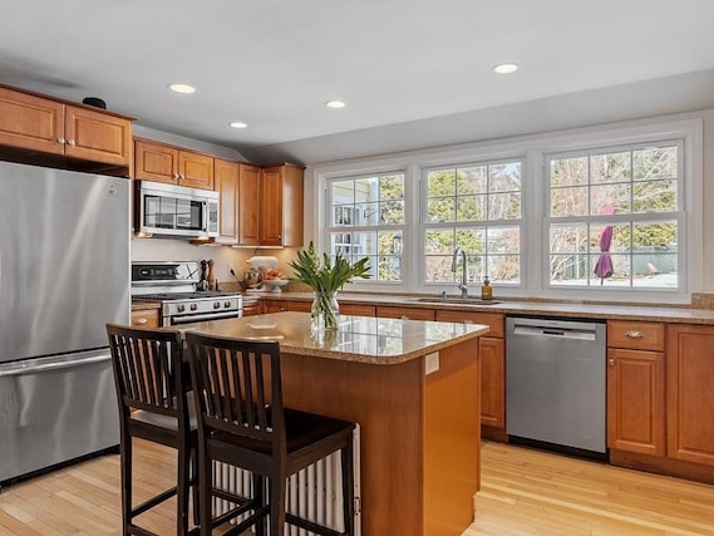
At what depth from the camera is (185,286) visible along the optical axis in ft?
15.7

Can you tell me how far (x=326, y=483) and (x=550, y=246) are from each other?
280cm

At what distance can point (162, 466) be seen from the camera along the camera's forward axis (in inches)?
123

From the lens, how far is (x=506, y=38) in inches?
104

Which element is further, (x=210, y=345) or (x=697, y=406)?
(x=697, y=406)

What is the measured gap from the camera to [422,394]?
1.95m

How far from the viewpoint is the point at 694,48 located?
2.75 metres

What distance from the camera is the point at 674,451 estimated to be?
116 inches

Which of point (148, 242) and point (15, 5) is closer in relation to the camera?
point (15, 5)

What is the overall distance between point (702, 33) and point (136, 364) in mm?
3092

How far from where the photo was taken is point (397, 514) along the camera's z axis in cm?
201

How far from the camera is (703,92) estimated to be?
10.7ft

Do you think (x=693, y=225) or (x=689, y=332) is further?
(x=693, y=225)

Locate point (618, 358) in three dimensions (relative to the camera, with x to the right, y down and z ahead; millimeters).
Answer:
(1597, 553, 3099)

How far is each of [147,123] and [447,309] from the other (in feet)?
9.64

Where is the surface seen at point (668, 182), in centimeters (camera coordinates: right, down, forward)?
(223, -61, 363)

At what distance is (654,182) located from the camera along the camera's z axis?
368 cm

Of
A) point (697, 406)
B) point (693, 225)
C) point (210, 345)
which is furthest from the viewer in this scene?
point (693, 225)

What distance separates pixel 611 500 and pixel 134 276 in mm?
3826

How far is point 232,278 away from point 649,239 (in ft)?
12.5

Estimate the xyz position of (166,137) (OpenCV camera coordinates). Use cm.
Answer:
(-173, -118, 465)

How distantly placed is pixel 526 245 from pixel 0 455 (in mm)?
3772

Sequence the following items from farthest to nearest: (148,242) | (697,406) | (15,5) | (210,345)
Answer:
1. (148,242)
2. (697,406)
3. (15,5)
4. (210,345)
